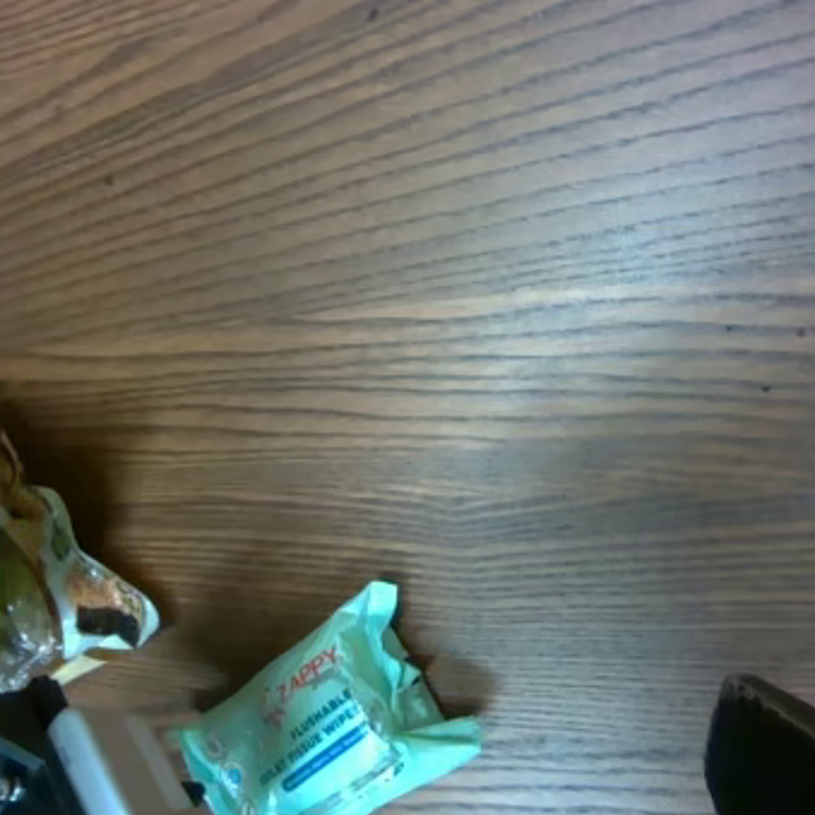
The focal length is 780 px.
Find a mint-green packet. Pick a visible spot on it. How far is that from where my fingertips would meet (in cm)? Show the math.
Where the fingertips would meet: pixel (325, 715), depth ≈ 9.5 cm
Mint-green packet: pixel (330, 736), depth ≈ 27.9 cm
Ahead = object depth - fingertip depth = 27.9 - 9.5 = 18.4 cm
Right of the fingertips ≈ 0.2 cm
Down from the fingertips ≈ 7.6 cm
Total distance = sqrt(ahead^2 + right^2 + down^2) = sqrt(18.4^2 + 0.2^2 + 7.6^2) = 19.9 cm
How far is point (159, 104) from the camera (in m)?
0.32
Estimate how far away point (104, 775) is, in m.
0.19
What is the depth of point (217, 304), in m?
0.32
